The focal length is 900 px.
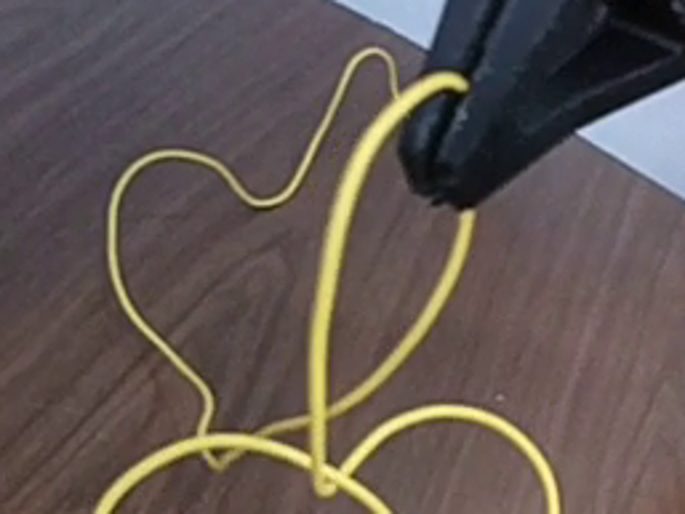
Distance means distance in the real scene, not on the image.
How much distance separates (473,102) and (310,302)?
0.232 m

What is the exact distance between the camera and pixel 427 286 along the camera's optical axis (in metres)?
0.392

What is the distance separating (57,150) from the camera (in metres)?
0.367

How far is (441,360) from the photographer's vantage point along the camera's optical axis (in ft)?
1.183

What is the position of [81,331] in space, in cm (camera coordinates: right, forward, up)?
(-9.1, 30.3, -2.6)

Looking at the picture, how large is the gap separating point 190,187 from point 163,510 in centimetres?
15.9

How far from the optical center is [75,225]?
0.340 m

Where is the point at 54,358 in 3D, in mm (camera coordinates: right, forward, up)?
(-97, 290, -34)

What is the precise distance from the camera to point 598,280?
1.474ft

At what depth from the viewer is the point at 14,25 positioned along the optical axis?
42.7 cm

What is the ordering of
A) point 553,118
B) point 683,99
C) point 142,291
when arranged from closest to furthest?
point 553,118 < point 142,291 < point 683,99

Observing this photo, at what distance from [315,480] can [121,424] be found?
2.60 inches

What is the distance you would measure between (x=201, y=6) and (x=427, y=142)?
406 millimetres

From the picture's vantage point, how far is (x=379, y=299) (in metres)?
0.374

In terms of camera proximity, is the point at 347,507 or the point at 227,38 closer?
the point at 347,507

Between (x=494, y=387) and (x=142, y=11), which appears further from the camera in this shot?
(x=142, y=11)

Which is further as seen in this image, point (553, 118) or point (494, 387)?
point (494, 387)

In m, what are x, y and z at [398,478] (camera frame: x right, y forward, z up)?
(0.020, 0.307, -0.077)

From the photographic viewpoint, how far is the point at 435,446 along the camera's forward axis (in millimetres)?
325

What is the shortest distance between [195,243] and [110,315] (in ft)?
0.186

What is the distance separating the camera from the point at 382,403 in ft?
1.084

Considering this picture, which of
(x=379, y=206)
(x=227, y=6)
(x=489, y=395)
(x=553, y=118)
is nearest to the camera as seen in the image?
(x=553, y=118)
